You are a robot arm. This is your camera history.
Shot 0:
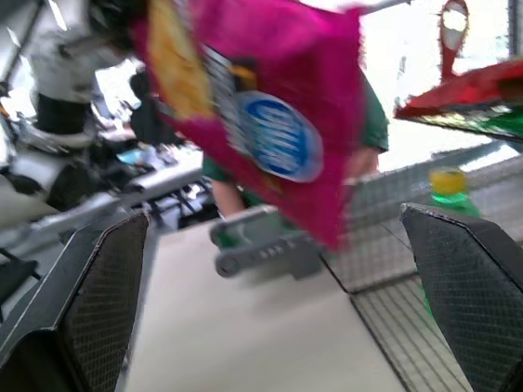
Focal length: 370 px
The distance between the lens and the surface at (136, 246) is 89 mm.
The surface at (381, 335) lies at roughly 372 mm from the camera.
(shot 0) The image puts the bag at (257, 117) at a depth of 207 mm.
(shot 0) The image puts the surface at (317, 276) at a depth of 496 mm.
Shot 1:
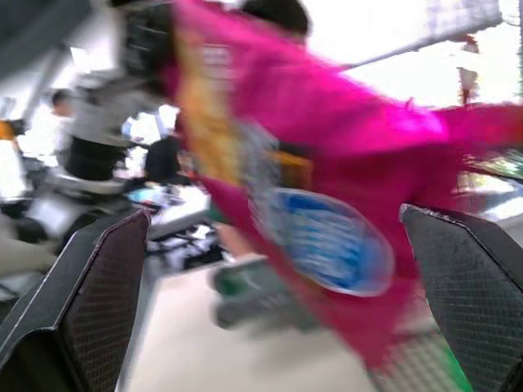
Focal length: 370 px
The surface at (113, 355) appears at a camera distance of 71 mm.
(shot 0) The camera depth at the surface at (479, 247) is 73 mm.
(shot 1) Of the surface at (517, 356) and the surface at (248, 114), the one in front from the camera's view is the surface at (517, 356).
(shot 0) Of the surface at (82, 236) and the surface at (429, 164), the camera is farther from the surface at (429, 164).
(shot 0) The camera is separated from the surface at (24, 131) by 351 mm.
